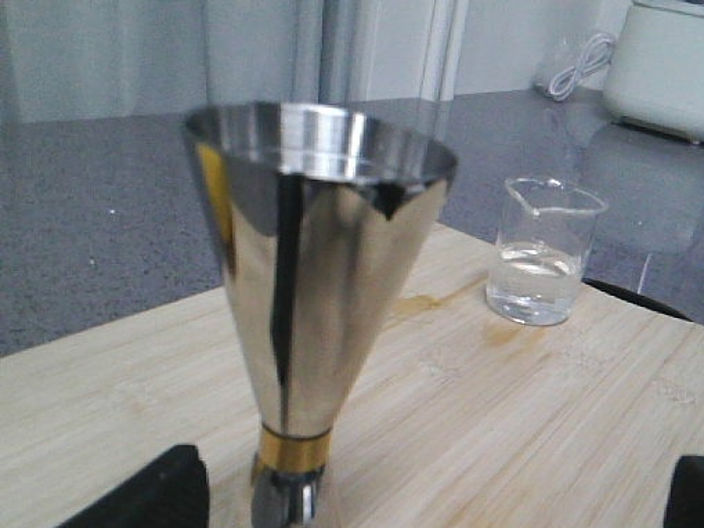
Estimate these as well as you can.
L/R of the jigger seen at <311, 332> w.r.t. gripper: left
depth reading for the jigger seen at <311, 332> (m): 0.12
